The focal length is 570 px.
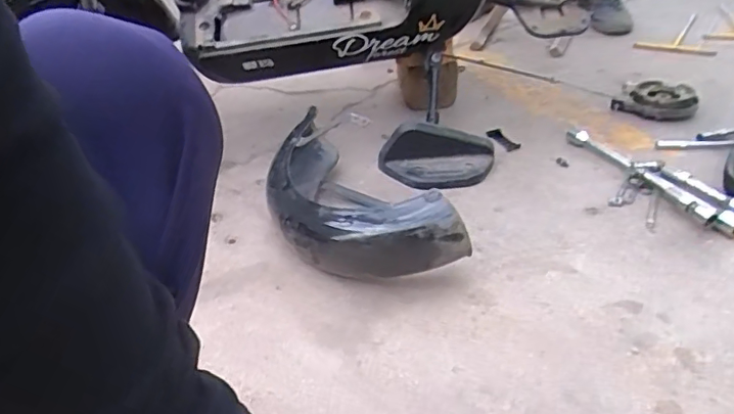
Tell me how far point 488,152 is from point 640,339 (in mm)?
429

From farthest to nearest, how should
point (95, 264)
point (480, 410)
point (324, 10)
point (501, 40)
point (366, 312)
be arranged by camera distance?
point (501, 40) → point (324, 10) → point (366, 312) → point (480, 410) → point (95, 264)

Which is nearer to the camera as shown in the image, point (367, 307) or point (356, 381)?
point (356, 381)

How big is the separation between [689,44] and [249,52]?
3.655ft

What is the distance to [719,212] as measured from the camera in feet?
2.761

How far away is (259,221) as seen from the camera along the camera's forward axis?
0.915m

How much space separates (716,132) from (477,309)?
24.44 inches

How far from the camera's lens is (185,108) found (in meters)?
0.281

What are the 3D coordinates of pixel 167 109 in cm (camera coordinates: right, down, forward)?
(-9.6, -4.7, 27.5)

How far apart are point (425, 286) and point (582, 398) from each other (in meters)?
0.241

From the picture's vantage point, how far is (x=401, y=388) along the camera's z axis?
652mm

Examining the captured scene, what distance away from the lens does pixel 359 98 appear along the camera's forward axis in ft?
4.421

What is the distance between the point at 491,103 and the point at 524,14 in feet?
0.818

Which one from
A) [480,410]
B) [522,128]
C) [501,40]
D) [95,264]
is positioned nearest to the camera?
[95,264]

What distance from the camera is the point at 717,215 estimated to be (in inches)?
32.94

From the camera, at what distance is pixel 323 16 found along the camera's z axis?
1019 mm

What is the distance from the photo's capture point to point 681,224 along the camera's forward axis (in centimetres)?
84.5

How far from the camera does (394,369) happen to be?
673mm

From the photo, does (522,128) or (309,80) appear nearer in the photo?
(522,128)

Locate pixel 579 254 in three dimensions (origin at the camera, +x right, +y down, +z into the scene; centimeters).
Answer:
(30.2, 6.7, 82.1)

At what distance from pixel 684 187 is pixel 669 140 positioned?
16.8 cm

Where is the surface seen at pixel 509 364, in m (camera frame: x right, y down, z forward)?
(0.166, 0.183, 0.669)

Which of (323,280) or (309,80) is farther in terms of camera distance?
(309,80)
